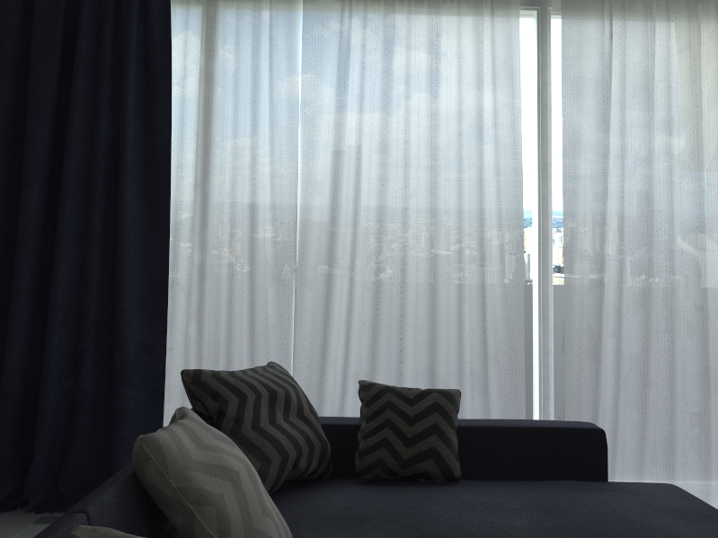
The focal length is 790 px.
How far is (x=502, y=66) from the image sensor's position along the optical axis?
3.91 m

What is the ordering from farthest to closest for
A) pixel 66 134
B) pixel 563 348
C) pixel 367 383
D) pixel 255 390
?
pixel 563 348, pixel 66 134, pixel 367 383, pixel 255 390

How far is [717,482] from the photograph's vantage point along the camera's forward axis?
151 inches

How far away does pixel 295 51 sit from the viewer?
3.88 metres

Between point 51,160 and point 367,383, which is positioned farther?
point 51,160

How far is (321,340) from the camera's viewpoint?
3817mm

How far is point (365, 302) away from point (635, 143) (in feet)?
5.08

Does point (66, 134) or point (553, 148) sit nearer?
point (66, 134)

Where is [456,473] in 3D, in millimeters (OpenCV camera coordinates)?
(360, 749, 2980)

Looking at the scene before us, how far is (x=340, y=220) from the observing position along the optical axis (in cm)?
385

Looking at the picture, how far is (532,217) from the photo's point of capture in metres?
3.98

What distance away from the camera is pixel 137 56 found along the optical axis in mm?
3818

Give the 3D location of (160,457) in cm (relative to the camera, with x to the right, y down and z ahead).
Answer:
(-44, 41, 179)

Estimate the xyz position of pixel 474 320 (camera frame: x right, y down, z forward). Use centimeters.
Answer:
(56, 25, 387)

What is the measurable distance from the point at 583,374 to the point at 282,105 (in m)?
1.96

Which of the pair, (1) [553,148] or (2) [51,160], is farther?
(1) [553,148]

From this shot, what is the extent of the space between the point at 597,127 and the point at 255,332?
193cm

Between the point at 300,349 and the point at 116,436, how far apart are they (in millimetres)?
923

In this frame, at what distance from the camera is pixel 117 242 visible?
3763 mm

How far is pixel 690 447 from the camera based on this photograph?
3.83 meters

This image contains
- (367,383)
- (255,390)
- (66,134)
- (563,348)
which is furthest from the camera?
(563,348)

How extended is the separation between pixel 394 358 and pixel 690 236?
156 cm

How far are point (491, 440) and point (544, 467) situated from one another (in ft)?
0.76
